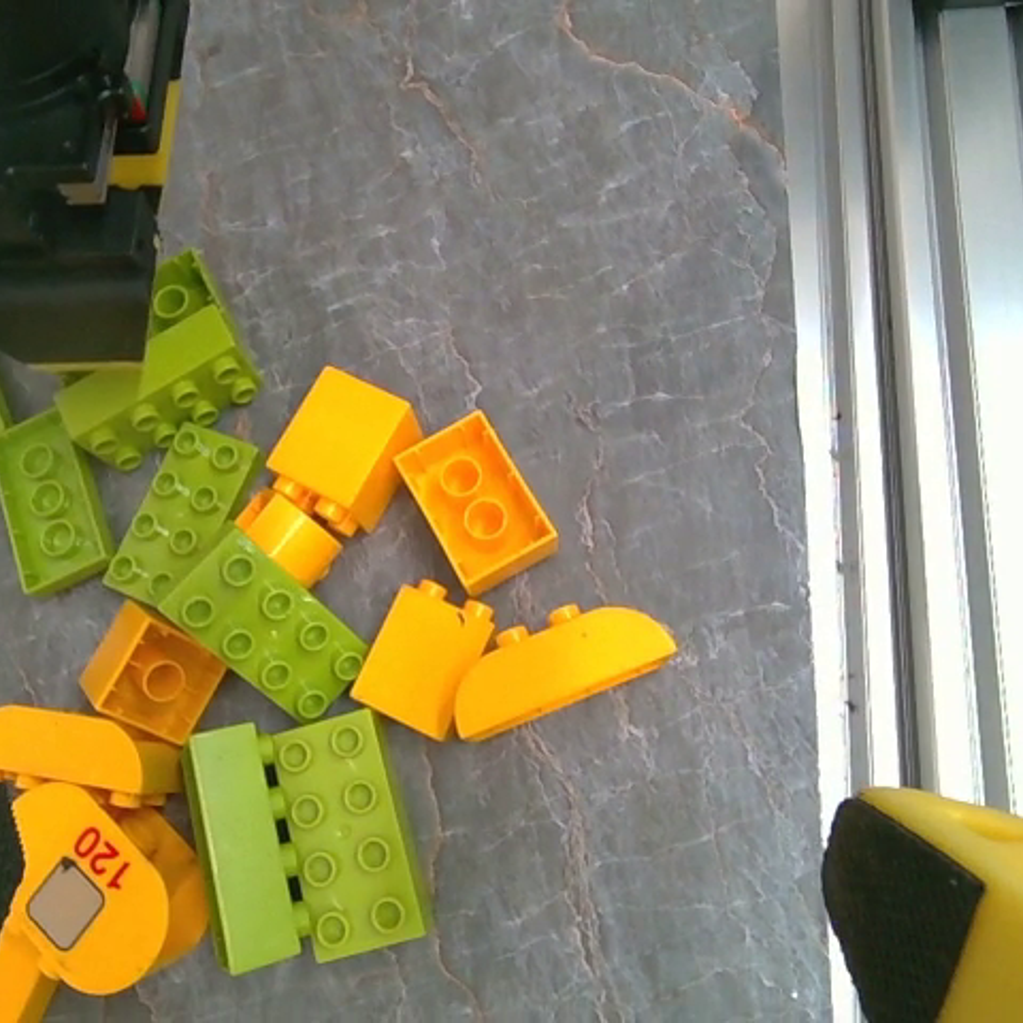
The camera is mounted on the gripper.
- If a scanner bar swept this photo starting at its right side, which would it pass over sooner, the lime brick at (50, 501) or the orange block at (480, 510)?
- The orange block.
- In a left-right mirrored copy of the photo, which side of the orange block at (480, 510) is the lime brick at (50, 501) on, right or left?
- Right.
